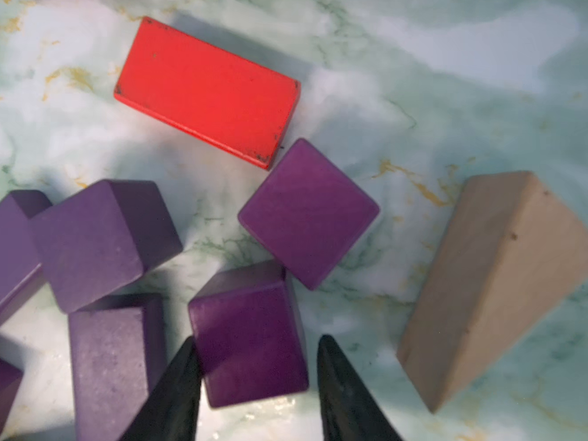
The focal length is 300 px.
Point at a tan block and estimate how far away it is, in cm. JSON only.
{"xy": [519, 250], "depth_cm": 7.7}
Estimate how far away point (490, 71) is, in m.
0.11
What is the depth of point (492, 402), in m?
0.10
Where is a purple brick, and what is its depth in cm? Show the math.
Location: (307, 214)
Opposite edges: (266, 179), (348, 249)
Apparent size = sqrt((348 - 266)^2 + (249 - 179)^2) = 108 px
True size: about 2.9 cm
Depth = focal length * true size / apparent size = 300 * 2.9 / 108 = 8.1 cm
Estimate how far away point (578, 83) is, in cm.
10.4
